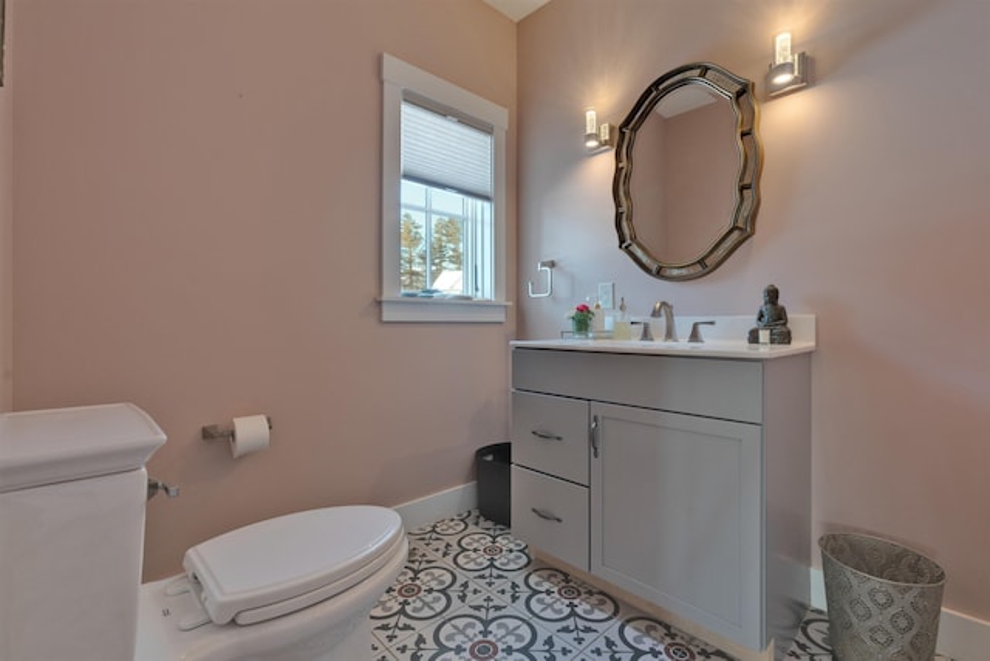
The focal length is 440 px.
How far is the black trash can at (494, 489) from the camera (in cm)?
205.5
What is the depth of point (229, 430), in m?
1.45
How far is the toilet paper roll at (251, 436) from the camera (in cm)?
145.3
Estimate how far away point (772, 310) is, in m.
1.44
